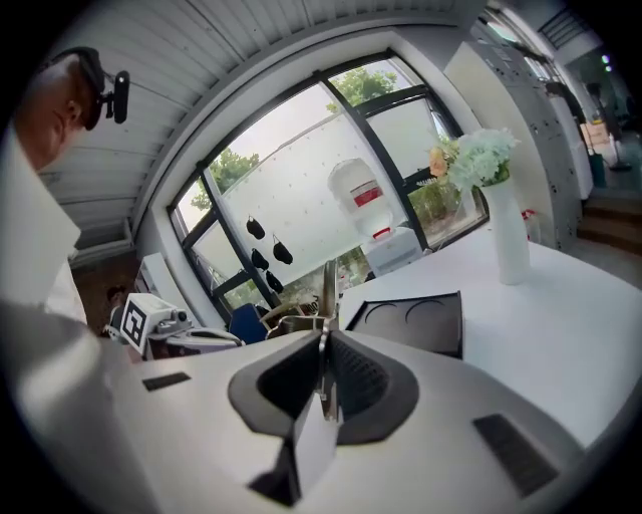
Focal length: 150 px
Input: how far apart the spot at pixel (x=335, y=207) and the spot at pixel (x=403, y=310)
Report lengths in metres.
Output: Roughly 1.235 metres.
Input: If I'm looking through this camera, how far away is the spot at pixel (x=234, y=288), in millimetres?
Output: Maybe 1761 millimetres.
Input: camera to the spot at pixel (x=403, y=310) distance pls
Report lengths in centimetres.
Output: 30.6 centimetres or so.
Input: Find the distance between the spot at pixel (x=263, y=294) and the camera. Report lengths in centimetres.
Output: It's roughly 163.1 centimetres from the lens.
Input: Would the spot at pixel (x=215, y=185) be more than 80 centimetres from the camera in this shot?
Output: yes
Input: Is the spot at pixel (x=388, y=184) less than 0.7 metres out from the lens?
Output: no
